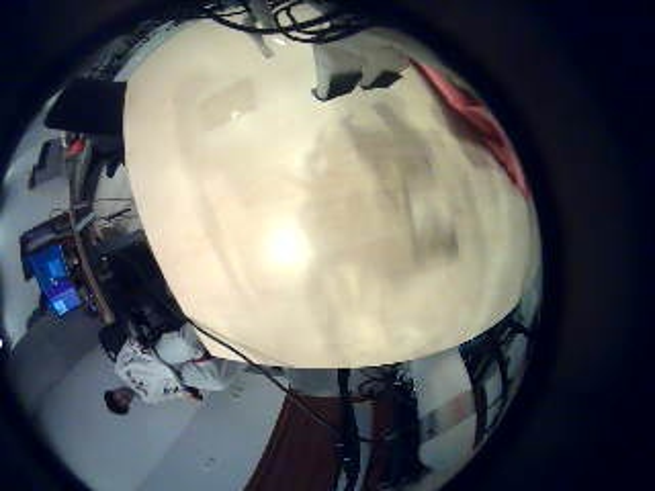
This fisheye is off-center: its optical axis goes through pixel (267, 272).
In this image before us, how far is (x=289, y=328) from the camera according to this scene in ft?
0.600

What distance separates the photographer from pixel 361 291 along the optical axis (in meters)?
0.132

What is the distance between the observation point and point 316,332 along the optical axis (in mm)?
171

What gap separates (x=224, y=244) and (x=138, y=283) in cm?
187.3

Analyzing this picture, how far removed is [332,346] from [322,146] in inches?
8.35

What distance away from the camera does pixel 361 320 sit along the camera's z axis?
14.3cm

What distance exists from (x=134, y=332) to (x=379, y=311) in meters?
2.007

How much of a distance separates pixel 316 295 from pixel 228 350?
20.7 cm

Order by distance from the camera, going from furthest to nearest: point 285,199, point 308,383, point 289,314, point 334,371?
1. point 308,383
2. point 334,371
3. point 289,314
4. point 285,199

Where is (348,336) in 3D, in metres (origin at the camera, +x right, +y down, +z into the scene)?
(0.095, 0.075, 0.157)

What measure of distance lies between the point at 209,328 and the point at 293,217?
8.98 inches

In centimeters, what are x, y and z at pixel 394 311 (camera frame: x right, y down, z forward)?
(13.0, 4.1, 12.6)

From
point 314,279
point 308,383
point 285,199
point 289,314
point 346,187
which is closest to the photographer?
point 346,187

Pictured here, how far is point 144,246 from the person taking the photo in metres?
1.439

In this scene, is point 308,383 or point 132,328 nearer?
point 308,383

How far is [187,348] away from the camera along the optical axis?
794 millimetres

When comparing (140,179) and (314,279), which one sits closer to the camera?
(314,279)

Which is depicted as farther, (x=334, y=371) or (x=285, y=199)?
(x=334, y=371)

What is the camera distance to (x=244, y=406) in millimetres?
1184

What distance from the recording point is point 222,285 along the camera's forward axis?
0.635 ft

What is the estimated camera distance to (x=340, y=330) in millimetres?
158

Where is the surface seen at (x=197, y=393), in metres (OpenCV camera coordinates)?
(-0.599, 1.047, 1.018)

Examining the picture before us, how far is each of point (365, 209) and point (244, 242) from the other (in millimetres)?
116
